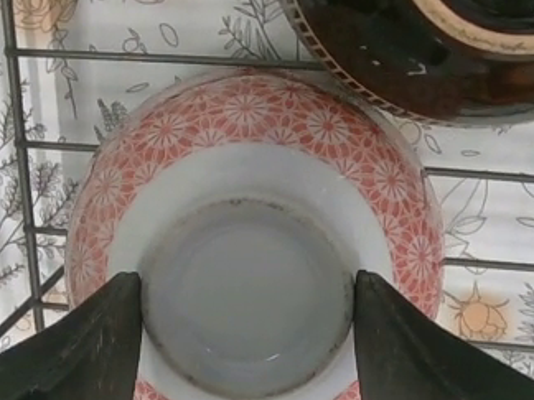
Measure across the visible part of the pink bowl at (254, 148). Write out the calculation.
Actual size ≈ 7.7 cm
Opposite edges: (95, 153), (350, 332)
Size in the image = √((350 − 95)² + (332 − 153)²) = 312 px
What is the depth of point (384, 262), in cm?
15.0
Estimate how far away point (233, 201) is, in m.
0.137
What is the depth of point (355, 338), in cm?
14.6
